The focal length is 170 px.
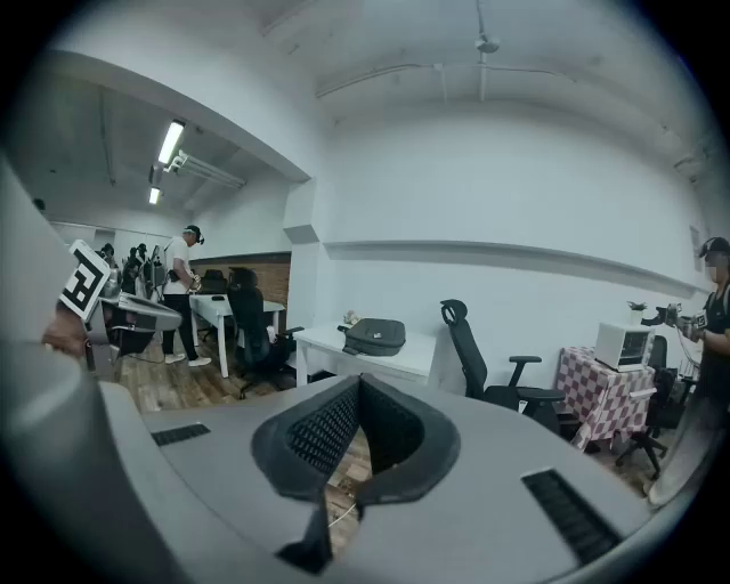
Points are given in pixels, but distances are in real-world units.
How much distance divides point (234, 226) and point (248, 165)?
1.17 m

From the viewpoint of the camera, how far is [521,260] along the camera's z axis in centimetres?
108.2

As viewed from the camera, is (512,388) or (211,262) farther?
(211,262)

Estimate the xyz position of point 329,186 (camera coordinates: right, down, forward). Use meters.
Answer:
(-0.365, -1.090, 1.641)

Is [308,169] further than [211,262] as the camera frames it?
No

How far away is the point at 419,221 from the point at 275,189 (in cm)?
208.5

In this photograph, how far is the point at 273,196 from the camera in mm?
2112

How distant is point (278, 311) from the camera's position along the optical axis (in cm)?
203.9

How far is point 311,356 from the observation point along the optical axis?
65.82 inches

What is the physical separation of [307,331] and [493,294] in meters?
1.41

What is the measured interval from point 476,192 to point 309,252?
5.228 feet

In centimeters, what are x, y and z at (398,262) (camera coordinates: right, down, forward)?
(31.2, -24.1, 151.2)

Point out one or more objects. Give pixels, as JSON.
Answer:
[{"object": "bag", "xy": [376, 337]}]

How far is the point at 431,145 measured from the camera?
48.08 inches

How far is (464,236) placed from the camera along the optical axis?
1145mm

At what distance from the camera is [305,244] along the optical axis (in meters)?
1.73

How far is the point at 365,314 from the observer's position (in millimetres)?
1631

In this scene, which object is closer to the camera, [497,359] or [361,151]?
[497,359]
